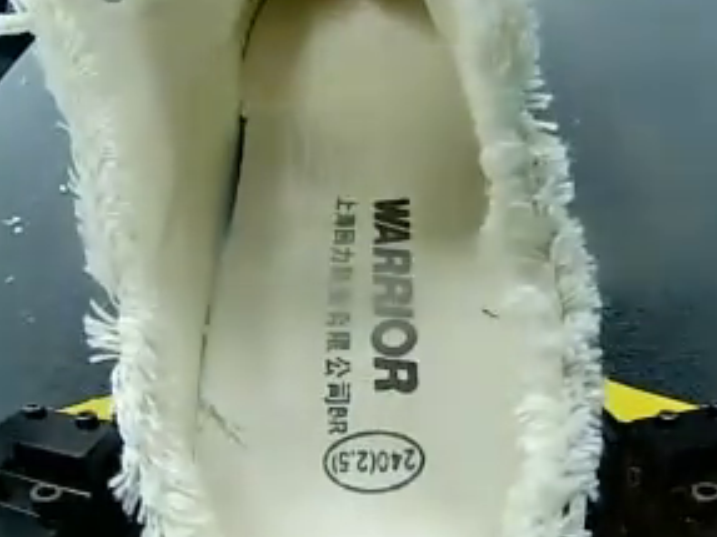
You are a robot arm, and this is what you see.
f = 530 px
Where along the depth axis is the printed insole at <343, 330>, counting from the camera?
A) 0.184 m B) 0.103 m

B

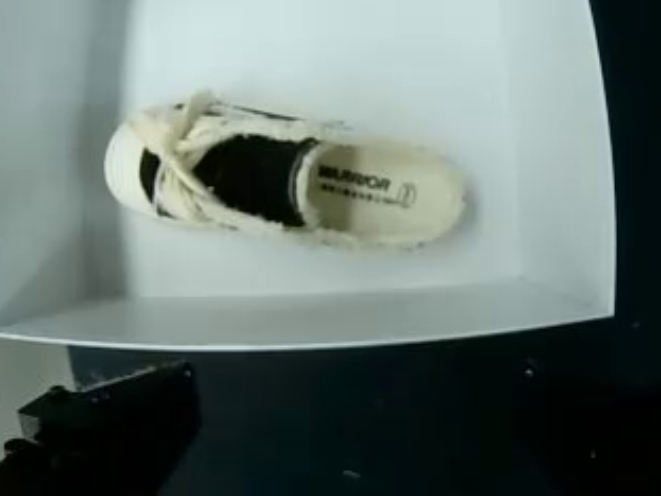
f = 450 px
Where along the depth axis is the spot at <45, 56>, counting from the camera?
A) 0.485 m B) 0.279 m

B

